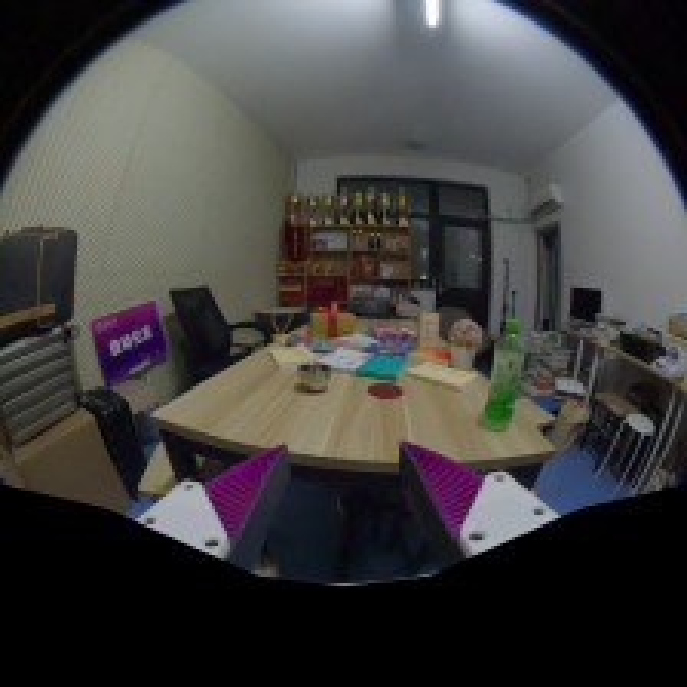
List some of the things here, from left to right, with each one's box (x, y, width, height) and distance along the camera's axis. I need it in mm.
purple sign: [92, 301, 74, 85]; 1287 mm
black office chair: [169, 285, 101, 98]; 1668 mm
gold trophy: [285, 193, 16, 34]; 3478 mm
metal bowl: [297, 362, 34, 28]; 637 mm
yellow gift box: [310, 304, 46, 33]; 1200 mm
black office chair: [347, 297, 46, 22]; 2760 mm
teal book: [356, 356, 52, 24]; 808 mm
red round coaster: [368, 383, 34, 16]; 670 mm
flower pot: [451, 347, 24, 24]; 816 mm
green plastic bottle: [482, 319, 42, 113]; 403 mm

